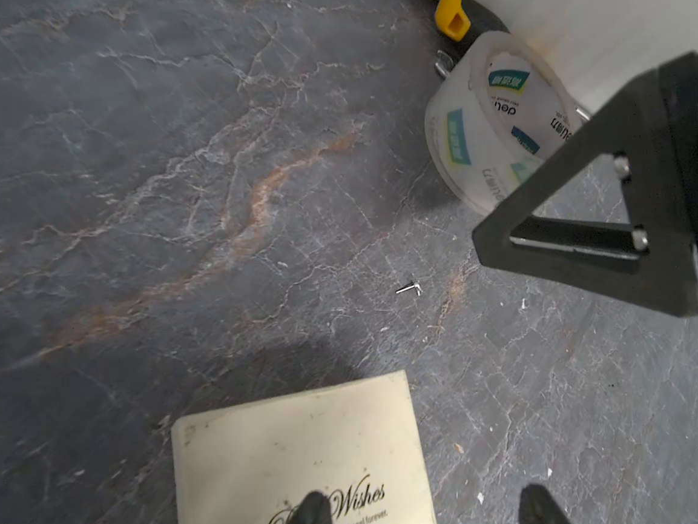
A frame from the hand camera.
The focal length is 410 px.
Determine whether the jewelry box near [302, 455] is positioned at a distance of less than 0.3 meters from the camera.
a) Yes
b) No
a) Yes

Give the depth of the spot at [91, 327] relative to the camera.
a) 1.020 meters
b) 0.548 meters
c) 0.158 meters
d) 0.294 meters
c) 0.158 meters

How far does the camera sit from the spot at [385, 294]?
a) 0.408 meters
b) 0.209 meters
b) 0.209 meters

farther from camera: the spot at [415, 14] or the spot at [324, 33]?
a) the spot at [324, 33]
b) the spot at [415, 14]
b) the spot at [415, 14]

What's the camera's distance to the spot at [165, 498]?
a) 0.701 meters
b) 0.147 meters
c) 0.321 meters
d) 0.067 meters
b) 0.147 meters

